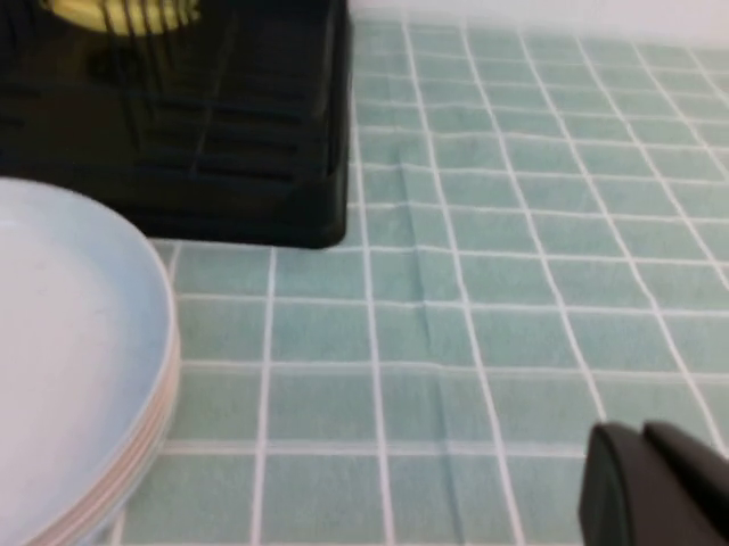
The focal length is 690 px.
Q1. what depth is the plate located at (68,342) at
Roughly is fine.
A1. approx. 29 cm

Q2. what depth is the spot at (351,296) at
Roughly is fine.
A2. approx. 34 cm

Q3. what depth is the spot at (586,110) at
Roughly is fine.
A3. approx. 51 cm

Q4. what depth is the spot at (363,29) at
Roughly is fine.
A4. approx. 58 cm

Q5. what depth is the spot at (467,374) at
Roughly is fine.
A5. approx. 31 cm

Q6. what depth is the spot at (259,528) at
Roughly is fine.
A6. approx. 25 cm

